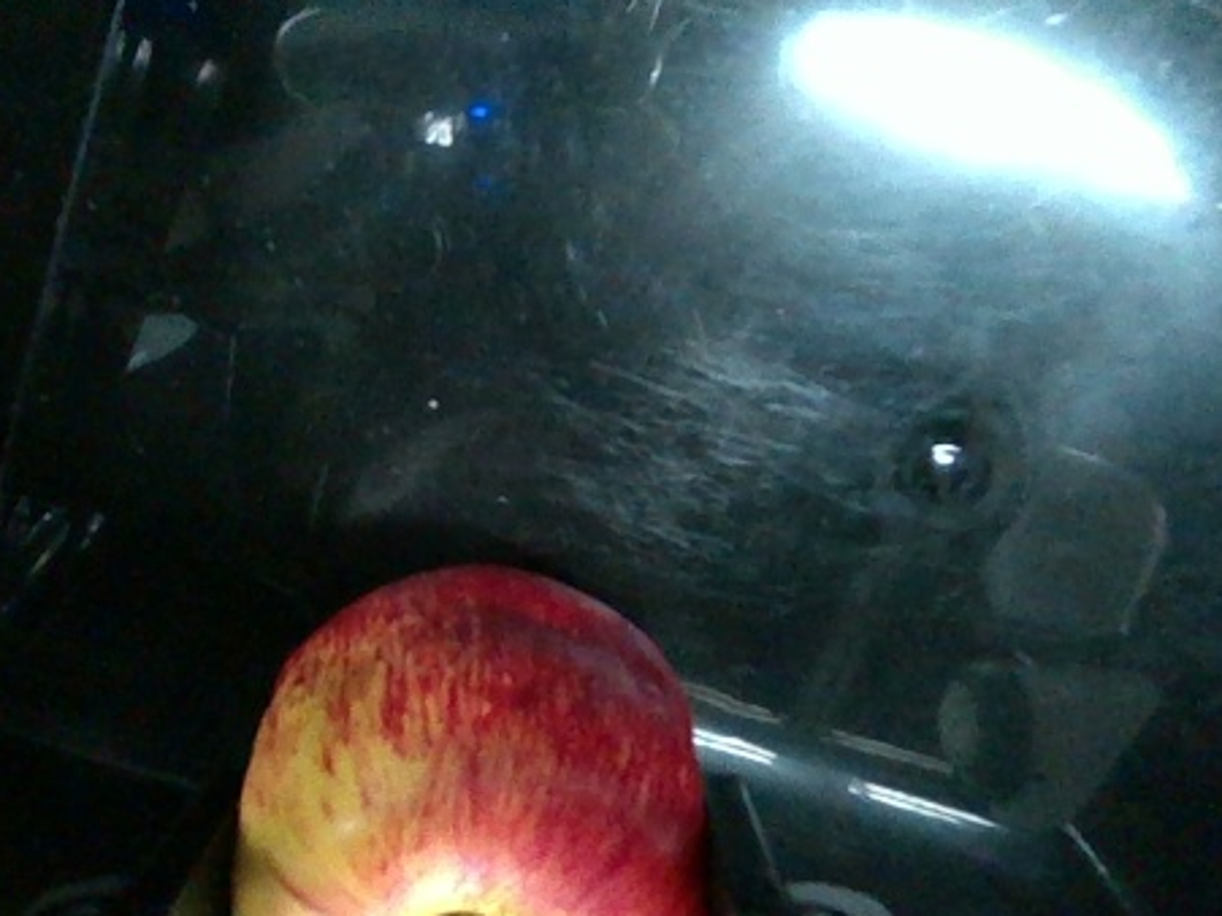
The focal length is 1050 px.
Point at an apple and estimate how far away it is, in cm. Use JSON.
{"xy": [472, 836], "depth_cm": 12.8}
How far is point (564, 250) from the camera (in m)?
0.164
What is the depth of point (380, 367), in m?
0.169
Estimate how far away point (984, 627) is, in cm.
19.1
